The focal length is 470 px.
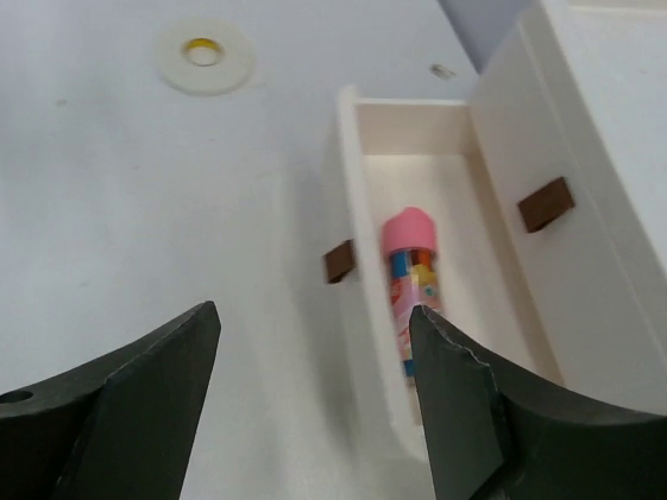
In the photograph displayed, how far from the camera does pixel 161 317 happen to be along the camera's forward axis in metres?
0.403

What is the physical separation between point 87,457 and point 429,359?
8.2cm

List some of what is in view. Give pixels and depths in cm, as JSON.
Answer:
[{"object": "pink tube", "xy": [410, 282], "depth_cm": 32.4}, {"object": "open drawer", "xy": [440, 175], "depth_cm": 42.0}]

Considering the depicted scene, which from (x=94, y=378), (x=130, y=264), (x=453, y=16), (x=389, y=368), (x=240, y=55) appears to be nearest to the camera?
(x=94, y=378)

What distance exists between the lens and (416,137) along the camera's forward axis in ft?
1.314

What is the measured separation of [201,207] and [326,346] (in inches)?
7.12

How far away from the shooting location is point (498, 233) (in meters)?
0.402

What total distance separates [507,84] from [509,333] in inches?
7.34

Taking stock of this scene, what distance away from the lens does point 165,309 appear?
406mm

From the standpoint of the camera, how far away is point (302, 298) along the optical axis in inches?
17.15

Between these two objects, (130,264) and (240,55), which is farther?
(240,55)

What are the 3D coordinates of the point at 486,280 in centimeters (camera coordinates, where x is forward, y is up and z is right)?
(38.3, -2.6, 12.6)

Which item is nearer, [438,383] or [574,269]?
[438,383]

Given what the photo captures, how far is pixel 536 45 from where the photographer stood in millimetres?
298

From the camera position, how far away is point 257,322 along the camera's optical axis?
1.371 ft

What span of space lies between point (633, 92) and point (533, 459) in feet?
0.963

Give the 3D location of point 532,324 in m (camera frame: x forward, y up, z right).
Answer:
(0.369, -0.060, 0.159)

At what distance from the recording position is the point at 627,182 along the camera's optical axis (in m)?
0.244
